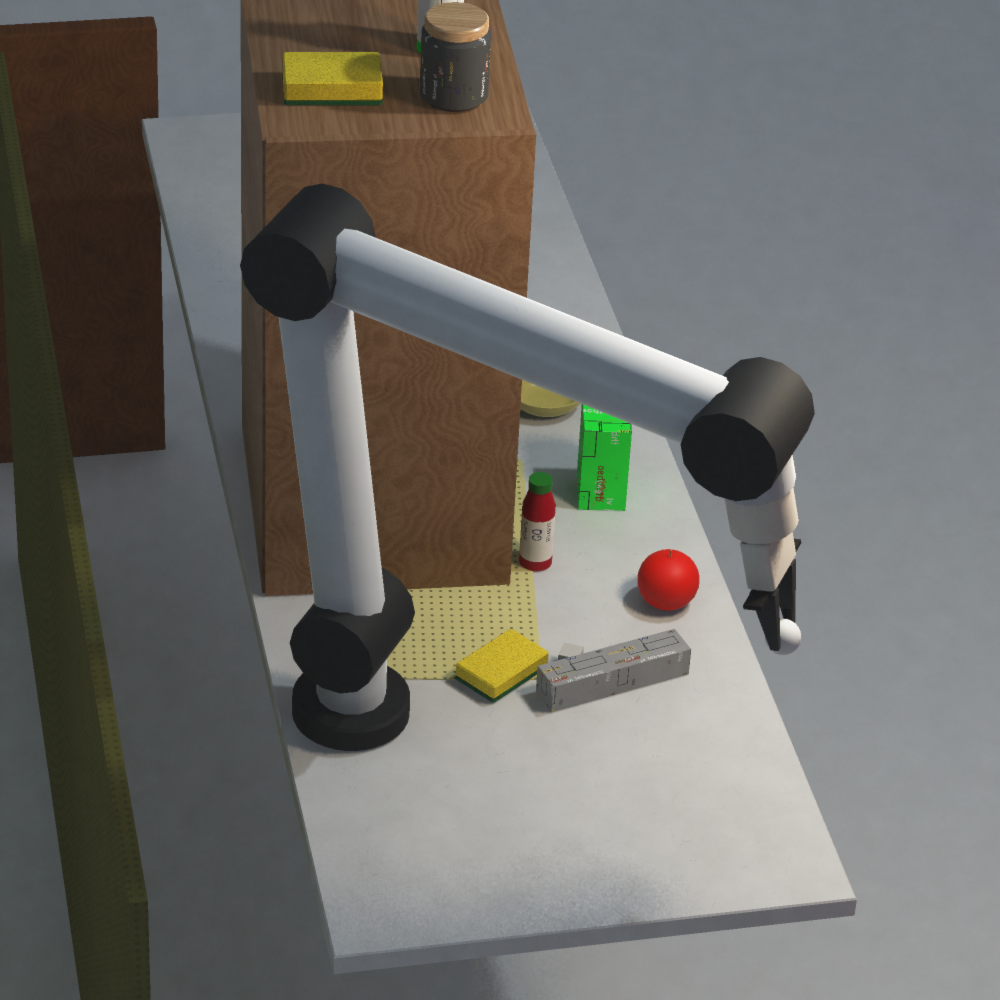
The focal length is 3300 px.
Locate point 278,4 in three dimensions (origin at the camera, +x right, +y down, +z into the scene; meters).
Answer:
(-0.269, -0.603, 4.019)

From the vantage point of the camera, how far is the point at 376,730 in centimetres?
390.4

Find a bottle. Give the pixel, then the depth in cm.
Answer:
(537, 524), 416.5 cm

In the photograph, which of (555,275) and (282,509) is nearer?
(282,509)

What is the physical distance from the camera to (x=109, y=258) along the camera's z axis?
555.4 centimetres

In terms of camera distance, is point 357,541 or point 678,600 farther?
point 678,600

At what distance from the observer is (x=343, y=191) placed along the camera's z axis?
361.6 centimetres

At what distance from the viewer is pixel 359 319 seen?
3.914m

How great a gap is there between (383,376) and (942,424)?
2.225 metres

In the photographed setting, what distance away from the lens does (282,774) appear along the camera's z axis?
5.143 m

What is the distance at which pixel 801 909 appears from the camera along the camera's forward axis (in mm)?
3745

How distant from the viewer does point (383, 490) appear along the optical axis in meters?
4.071

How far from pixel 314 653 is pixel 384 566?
30.9 cm

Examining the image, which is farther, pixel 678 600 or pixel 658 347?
pixel 658 347

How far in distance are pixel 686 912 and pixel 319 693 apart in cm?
52.8

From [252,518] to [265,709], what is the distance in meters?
1.038

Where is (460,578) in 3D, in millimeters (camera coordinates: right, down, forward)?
(-50, 99, 4170)

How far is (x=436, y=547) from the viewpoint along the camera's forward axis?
4135mm
